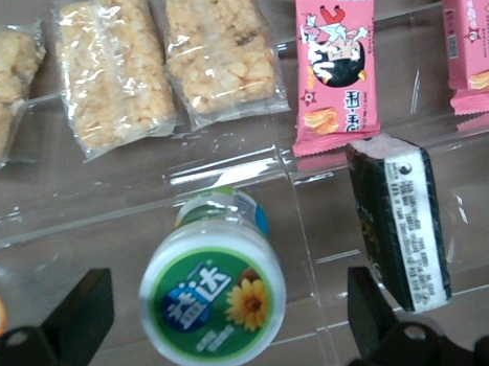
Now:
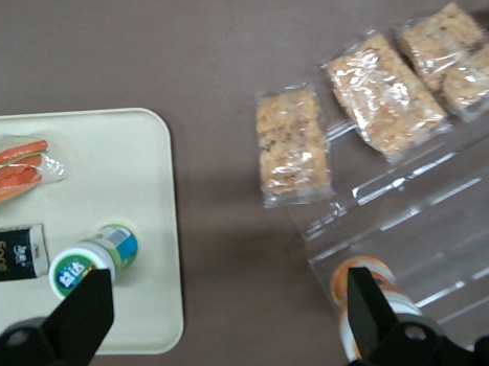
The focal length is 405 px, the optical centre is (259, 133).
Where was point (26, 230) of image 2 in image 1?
out of view
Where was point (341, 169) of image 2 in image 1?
[56, 153]
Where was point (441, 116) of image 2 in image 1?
[158, 113]
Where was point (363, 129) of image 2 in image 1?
[69, 104]
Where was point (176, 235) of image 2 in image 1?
out of view
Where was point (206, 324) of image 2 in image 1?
out of view
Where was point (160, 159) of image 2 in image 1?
out of view
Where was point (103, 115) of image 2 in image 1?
out of view
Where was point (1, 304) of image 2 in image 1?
out of view
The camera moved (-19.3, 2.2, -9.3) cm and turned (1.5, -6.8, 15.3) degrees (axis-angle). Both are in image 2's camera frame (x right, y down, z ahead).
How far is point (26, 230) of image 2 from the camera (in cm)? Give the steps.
In image 1: out of view, so can't triangulate
Depth ≈ 41.7 cm
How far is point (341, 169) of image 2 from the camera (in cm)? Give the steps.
In image 1: (56, 153)
Lens distortion: small
With the camera's turn undone = (56, 153) rotated by (-1.5, 6.8, -15.3) degrees = (125, 207)
Disparity in x = 125 − 341 = -216 px
Pixels from centre = 125 − 259 = -134 px
Depth = (focal length × move right − pixels from centre × move ahead) ÷ disparity = (405 × (-19.3) − (-134) × (-9.3)) ÷ (-216) = (-7816.5 − 1246.2) ÷ (-216) = -9062.7 ÷ (-216) = 42.0 cm
